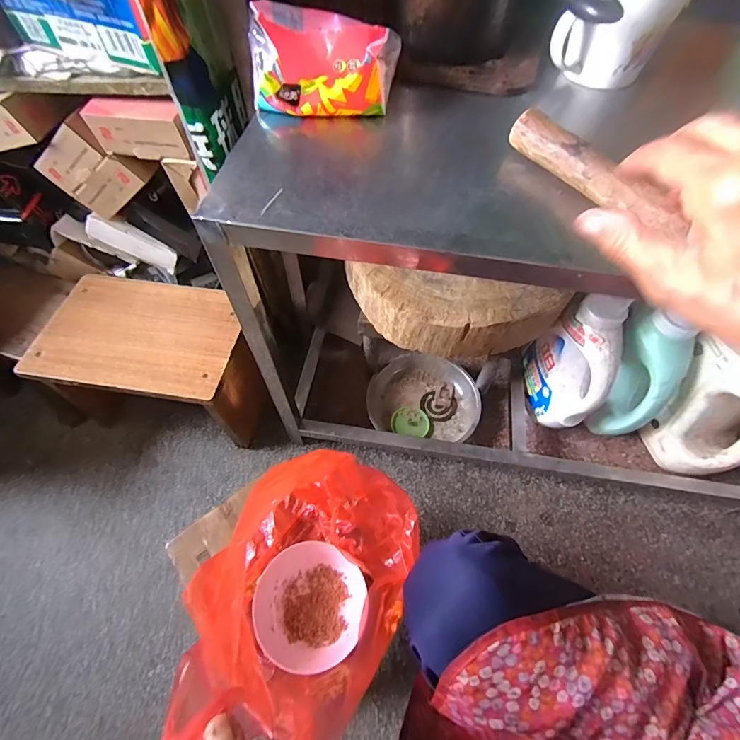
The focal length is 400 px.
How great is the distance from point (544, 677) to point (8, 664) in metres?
0.759

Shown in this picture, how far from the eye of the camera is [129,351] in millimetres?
591

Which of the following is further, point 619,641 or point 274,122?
point 274,122

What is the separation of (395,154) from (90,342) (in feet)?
1.735

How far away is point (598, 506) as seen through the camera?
697 mm

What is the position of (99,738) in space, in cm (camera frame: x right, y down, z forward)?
(-37.6, 51.1, 54.9)

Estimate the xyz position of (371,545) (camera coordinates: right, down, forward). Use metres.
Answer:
(0.001, 0.186, 0.421)

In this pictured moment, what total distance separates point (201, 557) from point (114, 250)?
0.505 metres

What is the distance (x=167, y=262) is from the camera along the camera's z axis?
2.150ft

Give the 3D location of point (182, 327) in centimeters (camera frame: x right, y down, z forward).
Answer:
(-29.1, -6.7, 61.5)

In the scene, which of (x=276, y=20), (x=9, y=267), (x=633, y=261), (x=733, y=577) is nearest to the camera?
(x=633, y=261)

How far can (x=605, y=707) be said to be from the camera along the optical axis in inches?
11.76

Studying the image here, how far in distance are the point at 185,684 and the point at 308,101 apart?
1.530 feet

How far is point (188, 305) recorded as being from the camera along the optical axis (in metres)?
0.639

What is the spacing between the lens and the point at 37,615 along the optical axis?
60.7cm

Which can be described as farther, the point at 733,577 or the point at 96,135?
the point at 733,577

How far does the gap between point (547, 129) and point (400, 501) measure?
373 mm

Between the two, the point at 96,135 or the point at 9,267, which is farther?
the point at 9,267

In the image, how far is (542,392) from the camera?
0.696m

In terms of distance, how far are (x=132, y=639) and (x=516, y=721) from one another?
1.897 ft

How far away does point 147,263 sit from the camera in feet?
2.205

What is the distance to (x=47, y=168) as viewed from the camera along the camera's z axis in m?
0.568

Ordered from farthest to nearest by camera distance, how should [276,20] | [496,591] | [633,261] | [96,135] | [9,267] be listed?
[9,267]
[96,135]
[276,20]
[496,591]
[633,261]
